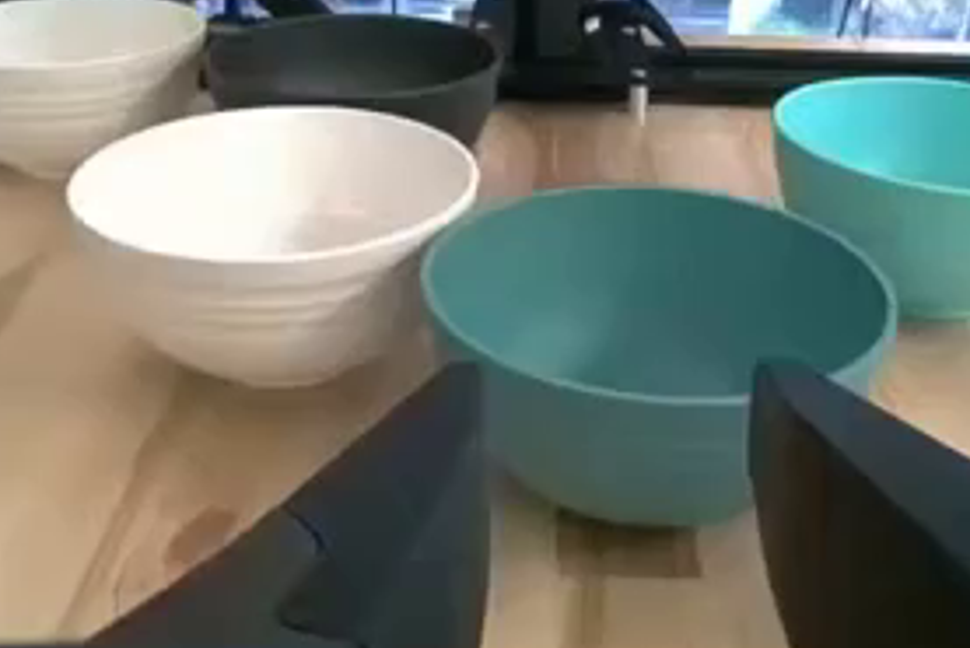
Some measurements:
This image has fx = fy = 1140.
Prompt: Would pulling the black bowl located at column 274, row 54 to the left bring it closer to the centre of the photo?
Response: no

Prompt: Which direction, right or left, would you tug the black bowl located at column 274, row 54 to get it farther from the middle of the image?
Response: left

